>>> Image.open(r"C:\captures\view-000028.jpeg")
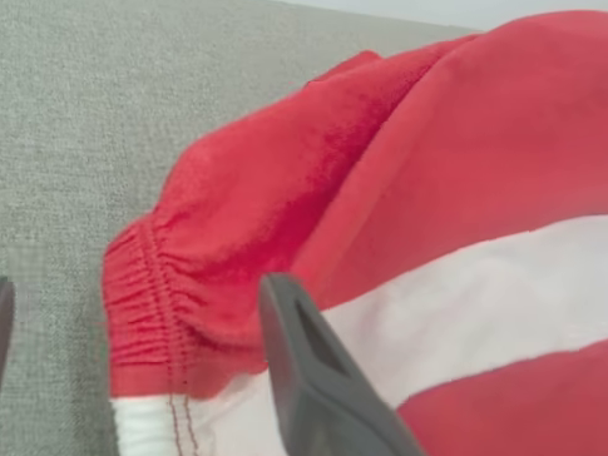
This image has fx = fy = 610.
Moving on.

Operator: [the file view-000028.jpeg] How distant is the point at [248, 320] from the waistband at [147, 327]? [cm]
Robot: 2.3 centimeters
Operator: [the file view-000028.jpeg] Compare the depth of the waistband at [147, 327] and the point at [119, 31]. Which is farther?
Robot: The point at [119, 31]
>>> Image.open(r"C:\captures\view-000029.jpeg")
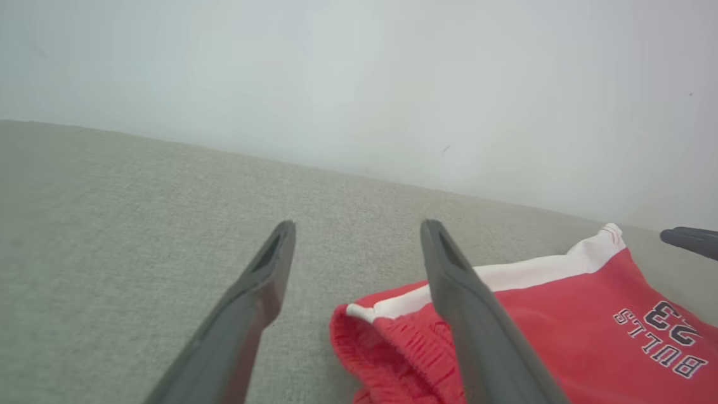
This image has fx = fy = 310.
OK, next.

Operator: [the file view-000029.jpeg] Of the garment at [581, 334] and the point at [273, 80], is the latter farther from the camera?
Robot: Yes
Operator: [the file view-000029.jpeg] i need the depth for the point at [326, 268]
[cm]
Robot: 22.1 centimeters
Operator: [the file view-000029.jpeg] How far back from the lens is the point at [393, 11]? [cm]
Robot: 41.8 centimeters
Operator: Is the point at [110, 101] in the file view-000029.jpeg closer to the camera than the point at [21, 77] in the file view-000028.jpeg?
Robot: No
